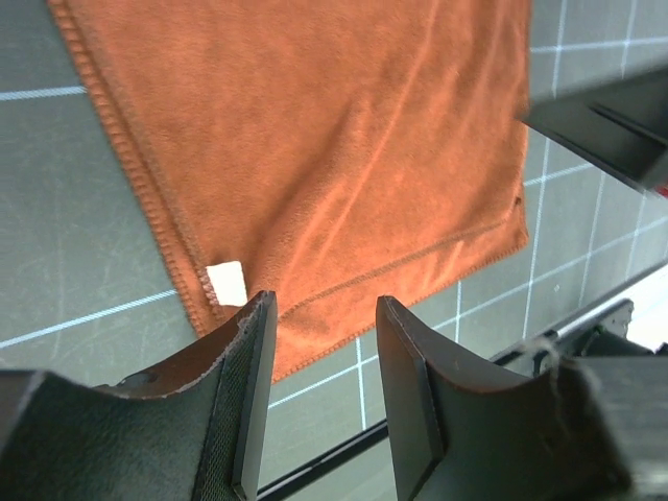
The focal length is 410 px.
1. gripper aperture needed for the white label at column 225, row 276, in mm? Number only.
17
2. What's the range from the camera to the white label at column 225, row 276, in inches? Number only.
9.0
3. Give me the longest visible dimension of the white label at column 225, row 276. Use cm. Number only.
2.5
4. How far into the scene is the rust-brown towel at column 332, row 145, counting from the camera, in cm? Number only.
24.8
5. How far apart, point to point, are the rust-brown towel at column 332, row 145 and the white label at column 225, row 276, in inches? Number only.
3.9
